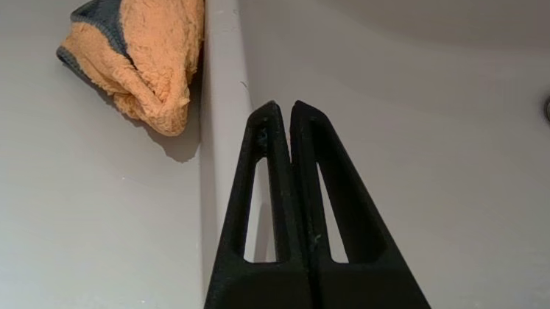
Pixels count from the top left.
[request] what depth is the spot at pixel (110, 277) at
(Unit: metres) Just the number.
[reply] 0.201
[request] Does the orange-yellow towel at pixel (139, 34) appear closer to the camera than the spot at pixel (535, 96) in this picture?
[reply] yes
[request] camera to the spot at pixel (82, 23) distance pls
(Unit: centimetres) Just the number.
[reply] 23.9
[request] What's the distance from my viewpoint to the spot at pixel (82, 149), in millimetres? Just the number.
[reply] 245
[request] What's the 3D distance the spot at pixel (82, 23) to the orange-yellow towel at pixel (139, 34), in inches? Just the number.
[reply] 1.8
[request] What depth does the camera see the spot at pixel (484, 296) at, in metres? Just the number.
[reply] 0.237
